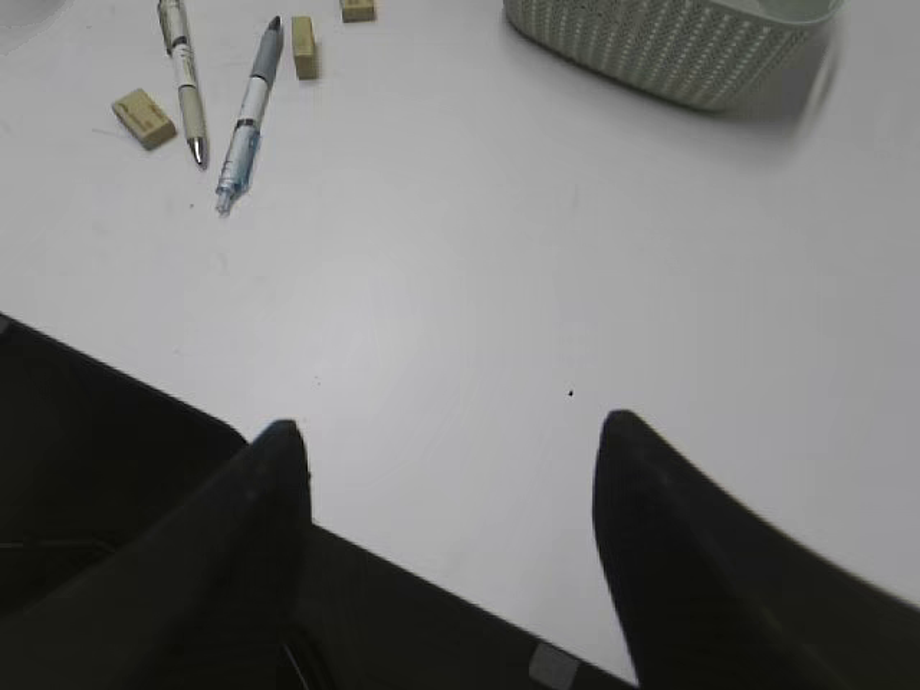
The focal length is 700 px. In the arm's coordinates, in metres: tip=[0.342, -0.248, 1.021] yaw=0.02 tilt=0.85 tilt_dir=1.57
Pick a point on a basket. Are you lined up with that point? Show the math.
Basket: at (700, 53)
Going straight down, the gripper lands at: (440, 574)
Offset right in the image ~ 0.151 m
Offset up in the image ~ 0.275 m
Image right, in the arm's axes = (cos(yaw), sin(yaw)) = (cos(0.02), sin(0.02)) = (1.000, 0.020)
Image up, in the arm's axes = (-sin(yaw), cos(yaw)) = (-0.020, 1.000)
Move = offset right * image right + offset up * image up = 0.151 * (1.000, 0.020) + 0.275 * (-0.020, 1.000) = (0.145, 0.278) m
Goal = tip + move = (0.342, -0.248) + (0.145, 0.278) = (0.487, 0.030) m
Distance to move = sqrt(0.145**2 + 0.278**2) = 0.314 m
Lined up (within 0.02 m)? 0.314 >= 0.02, so no
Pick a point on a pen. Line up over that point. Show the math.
Pen: at (240, 154)
Going straight down, the gripper lands at: (440, 574)
Offset right in the image ~ -0.115 m
Offset up in the image ~ 0.232 m
Image right, in the arm's axes = (cos(yaw), sin(yaw)) = (cos(0.02), sin(0.02)) = (1.000, 0.020)
Image up, in the arm's axes = (-sin(yaw), cos(yaw)) = (-0.020, 1.000)
Move = offset right * image right + offset up * image up = -0.115 * (1.000, 0.020) + 0.232 * (-0.020, 1.000) = (-0.120, 0.230) m
Goal = tip + move = (0.342, -0.248) + (-0.120, 0.230) = (0.222, -0.018) m
Distance to move = sqrt((-0.120)**2 + 0.230**2) = 0.259 m
Lined up before moving (within 0.02 m)? 0.259 >= 0.02, so no
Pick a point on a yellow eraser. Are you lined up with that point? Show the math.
Yellow eraser: at (138, 114)
Going straight down, the gripper lands at: (440, 574)
Offset right in the image ~ -0.174 m
Offset up in the image ~ 0.255 m
Image right, in the arm's axes = (cos(yaw), sin(yaw)) = (cos(0.02), sin(0.02)) = (1.000, 0.020)
Image up, in the arm's axes = (-sin(yaw), cos(yaw)) = (-0.020, 1.000)
Move = offset right * image right + offset up * image up = -0.174 * (1.000, 0.020) + 0.255 * (-0.020, 1.000) = (-0.179, 0.252) m
Goal = tip + move = (0.342, -0.248) + (-0.179, 0.252) = (0.163, 0.004) m
Distance to move = sqrt((-0.179)**2 + 0.252**2) = 0.309 m
Lined up (within 0.02 m)? 0.309 >= 0.02, so no
